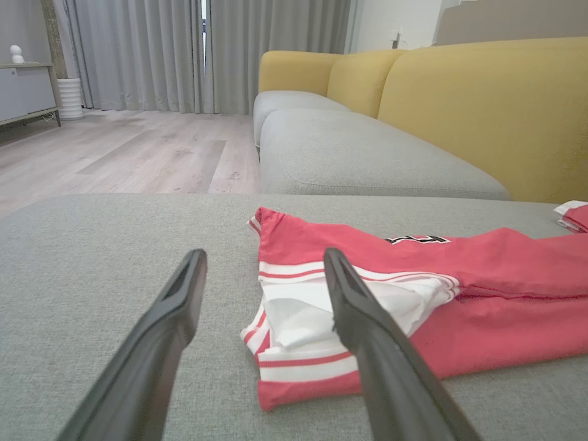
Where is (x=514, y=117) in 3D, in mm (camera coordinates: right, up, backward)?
(551, 258, -797)

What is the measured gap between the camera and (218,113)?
3.498m

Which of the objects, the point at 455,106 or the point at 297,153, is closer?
the point at 297,153

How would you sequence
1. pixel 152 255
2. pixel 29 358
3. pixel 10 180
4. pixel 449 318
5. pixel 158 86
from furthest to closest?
pixel 158 86
pixel 10 180
pixel 152 255
pixel 449 318
pixel 29 358

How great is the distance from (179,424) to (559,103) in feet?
2.984

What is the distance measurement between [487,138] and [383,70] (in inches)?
37.09

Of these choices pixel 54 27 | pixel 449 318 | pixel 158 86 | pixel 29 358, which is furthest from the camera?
pixel 158 86

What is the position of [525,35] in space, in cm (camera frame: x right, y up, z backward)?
(83.8, 67.4, -114.9)

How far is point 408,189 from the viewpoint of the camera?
2.223 ft

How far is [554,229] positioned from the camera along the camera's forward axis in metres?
0.423

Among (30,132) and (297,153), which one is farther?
(30,132)

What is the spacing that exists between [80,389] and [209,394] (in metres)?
0.080

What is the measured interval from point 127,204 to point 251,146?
1.908 m

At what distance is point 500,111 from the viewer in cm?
84.2

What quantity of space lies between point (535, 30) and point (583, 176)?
2.467 ft

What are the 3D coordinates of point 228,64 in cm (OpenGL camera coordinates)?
(-72.6, 174.1, -331.7)

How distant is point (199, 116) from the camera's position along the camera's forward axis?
323.9 centimetres

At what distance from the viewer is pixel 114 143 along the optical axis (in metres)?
2.032

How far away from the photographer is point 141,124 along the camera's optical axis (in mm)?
2679

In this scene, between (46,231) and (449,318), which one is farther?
(46,231)

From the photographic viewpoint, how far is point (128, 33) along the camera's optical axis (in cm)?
304.2

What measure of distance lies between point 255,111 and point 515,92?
1.609m

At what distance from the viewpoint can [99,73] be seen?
3148 mm
